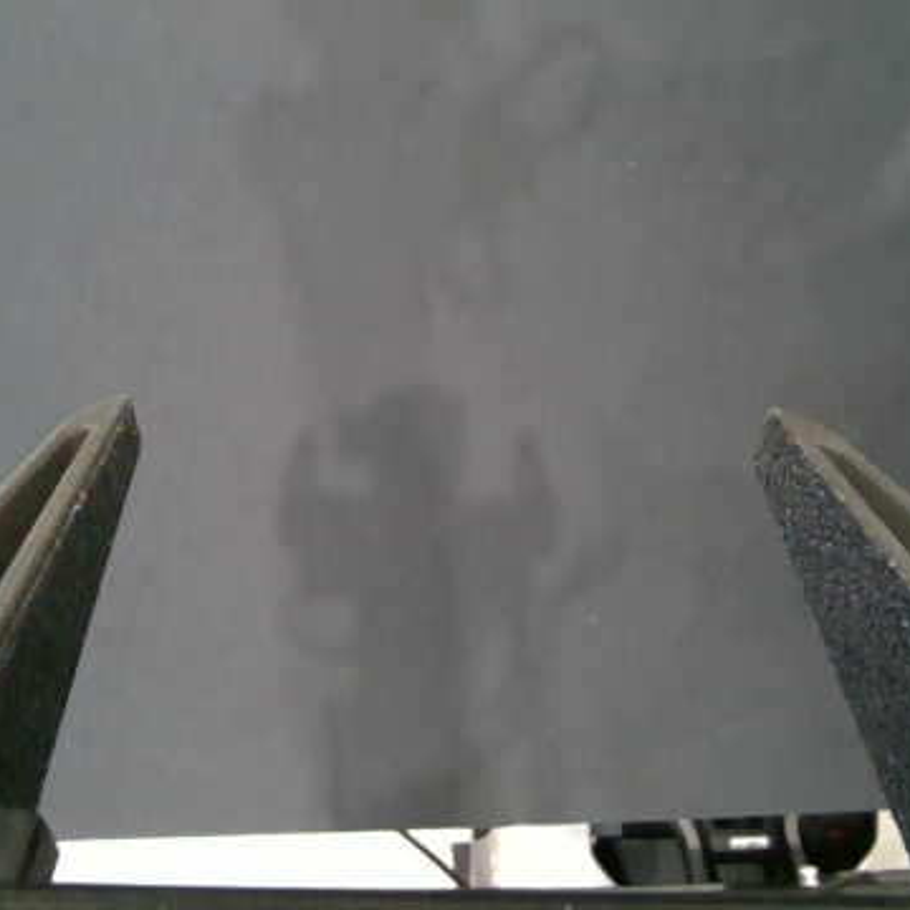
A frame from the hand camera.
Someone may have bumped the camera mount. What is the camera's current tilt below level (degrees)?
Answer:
83°
